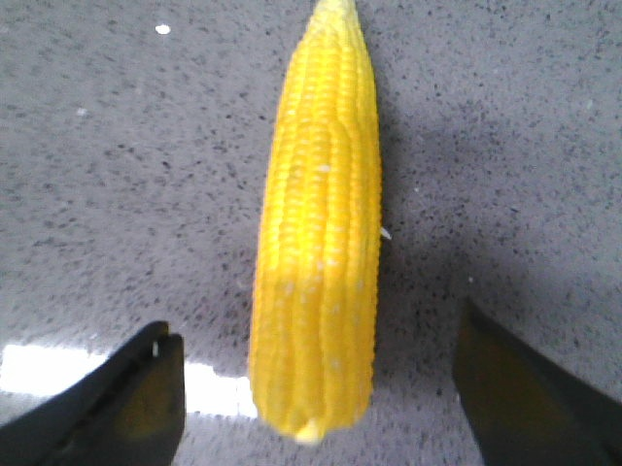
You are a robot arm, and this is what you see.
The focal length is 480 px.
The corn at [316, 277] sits 0.053 metres from the gripper's fingertips.
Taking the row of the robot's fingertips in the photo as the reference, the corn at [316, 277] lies above it.
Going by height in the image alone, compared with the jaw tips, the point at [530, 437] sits lower.
